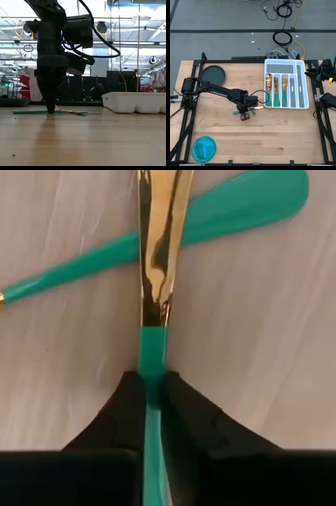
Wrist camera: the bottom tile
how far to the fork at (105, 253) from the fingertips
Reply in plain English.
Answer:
The separation between the fingertips and the fork at (105, 253) measures 4.9 centimeters.
